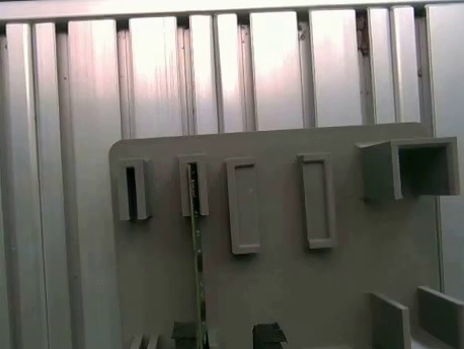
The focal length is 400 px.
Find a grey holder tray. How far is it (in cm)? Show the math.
Position in the image: (304, 237)
Edges: (119, 285), (438, 265)
Size in pixels = sqrt((438 - 119)^2 + (285 - 265)^2) = 320 px
Real size: about 20.7 cm
Depth = focal length * real size / size in pixels = 400 * 20.7 / 320 = 25.9 cm
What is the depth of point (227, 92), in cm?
26.4
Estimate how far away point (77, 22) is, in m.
0.26
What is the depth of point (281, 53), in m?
0.27
